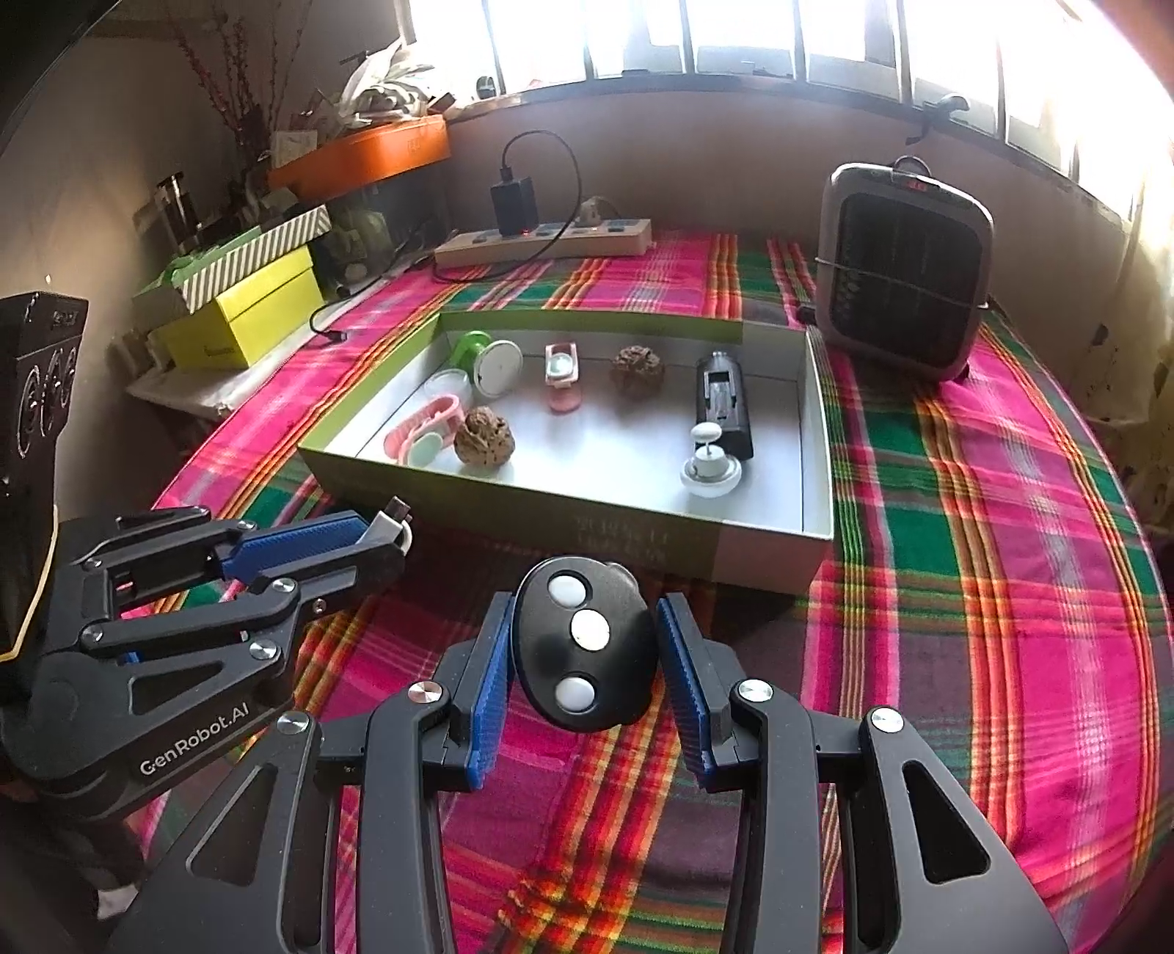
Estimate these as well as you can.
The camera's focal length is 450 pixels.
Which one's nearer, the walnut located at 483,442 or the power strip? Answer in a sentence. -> Of the two, the walnut located at 483,442 and the power strip, the one nearest the camera is the walnut.
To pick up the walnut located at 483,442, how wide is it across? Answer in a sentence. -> A gripper closing on the walnut located at 483,442 needs an opening of about 2.7 cm.
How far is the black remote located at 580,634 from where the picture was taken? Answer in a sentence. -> By my estimate, the black remote located at 580,634 is 10.8 cm from the camera.
